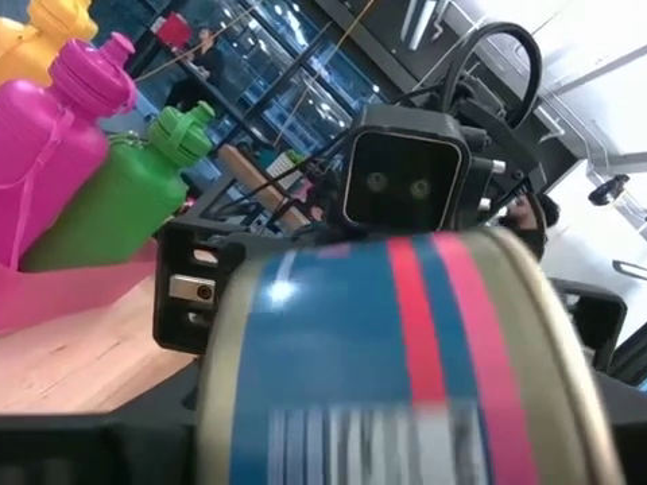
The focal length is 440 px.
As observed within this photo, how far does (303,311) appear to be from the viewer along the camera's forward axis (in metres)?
0.06

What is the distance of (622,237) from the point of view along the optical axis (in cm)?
407.0

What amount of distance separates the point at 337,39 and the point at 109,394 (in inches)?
178.90

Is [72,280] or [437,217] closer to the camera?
[437,217]

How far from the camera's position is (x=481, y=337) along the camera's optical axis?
5.6 cm

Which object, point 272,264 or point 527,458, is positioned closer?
point 527,458

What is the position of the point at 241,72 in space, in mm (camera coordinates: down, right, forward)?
(-1679, -802, 4318)

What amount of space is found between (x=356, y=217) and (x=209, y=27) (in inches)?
186.24

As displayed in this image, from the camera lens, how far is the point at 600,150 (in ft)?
13.94

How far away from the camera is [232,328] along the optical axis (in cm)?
6.4

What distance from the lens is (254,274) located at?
0.07m

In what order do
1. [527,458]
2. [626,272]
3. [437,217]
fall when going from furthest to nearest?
1. [626,272]
2. [437,217]
3. [527,458]

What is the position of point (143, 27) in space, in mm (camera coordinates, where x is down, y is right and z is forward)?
(-2184, -1827, 4446)

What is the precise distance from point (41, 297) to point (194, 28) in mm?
4645

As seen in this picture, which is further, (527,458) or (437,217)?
(437,217)

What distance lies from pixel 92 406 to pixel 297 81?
14.355ft

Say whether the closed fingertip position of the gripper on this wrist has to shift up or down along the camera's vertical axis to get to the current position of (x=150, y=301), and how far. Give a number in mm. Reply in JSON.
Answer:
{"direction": "down", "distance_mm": 44}

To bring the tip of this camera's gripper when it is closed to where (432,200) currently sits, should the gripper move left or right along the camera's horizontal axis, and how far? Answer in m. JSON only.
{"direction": "right", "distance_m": 0.033}

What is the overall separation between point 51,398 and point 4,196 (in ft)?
0.45

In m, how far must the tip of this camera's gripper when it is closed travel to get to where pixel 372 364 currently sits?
0.06

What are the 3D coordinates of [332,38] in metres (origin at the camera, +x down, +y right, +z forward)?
(-2.026, 0.089, 4.337)

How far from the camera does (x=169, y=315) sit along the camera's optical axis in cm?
19.0

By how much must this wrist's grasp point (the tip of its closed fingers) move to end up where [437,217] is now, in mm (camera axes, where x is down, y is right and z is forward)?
(-31, 36, 73)

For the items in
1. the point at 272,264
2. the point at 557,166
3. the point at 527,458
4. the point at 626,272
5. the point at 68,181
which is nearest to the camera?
the point at 527,458

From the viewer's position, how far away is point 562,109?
14.216ft

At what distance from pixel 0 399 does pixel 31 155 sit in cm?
15.1

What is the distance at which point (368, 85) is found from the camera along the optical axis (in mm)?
4360
